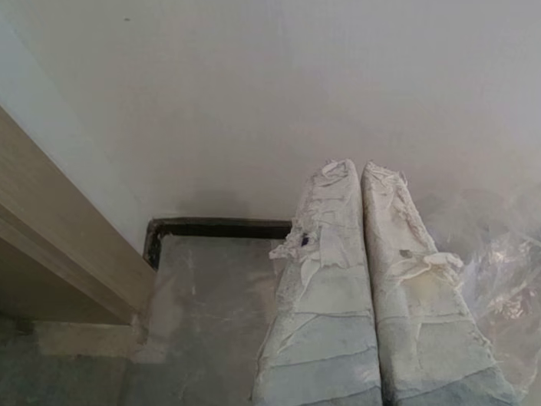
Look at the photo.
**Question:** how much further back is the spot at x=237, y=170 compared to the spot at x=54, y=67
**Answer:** Close to 163 millimeters.

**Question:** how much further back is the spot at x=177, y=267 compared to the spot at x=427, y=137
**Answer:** Close to 258 millimeters.

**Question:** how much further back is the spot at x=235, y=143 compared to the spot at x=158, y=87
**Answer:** Close to 85 millimeters.

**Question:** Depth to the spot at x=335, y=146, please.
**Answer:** Approximately 582 millimeters.

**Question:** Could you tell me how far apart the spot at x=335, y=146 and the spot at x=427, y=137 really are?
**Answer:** Roughly 106 millimeters in a straight line.

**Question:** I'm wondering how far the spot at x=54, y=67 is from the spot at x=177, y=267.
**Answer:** 389 millimeters

